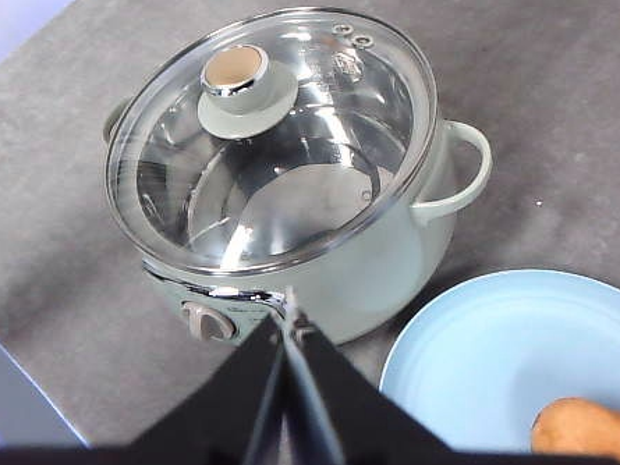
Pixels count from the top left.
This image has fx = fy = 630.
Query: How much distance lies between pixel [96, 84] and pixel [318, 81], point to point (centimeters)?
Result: About 35.3 centimeters
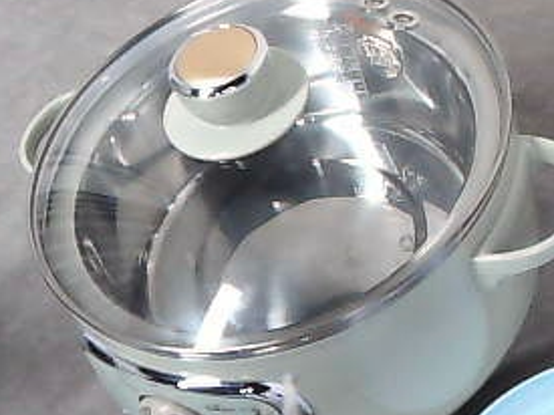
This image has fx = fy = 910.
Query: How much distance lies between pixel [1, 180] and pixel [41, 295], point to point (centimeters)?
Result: About 12.6 centimeters
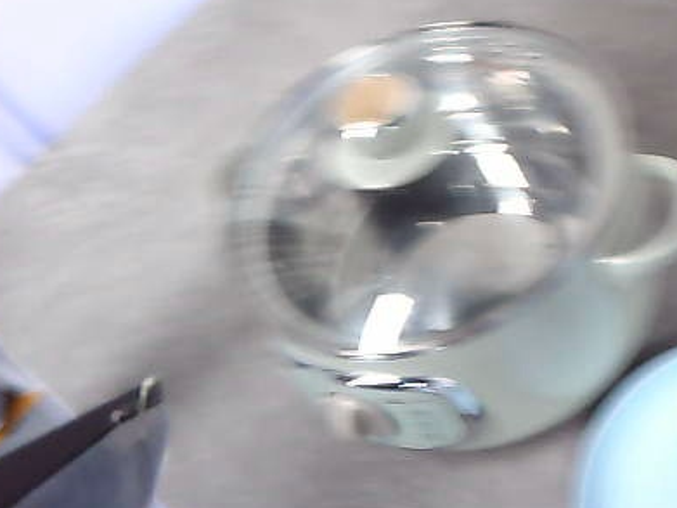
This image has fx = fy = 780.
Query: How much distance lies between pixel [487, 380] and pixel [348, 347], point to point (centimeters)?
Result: About 7.2 centimeters
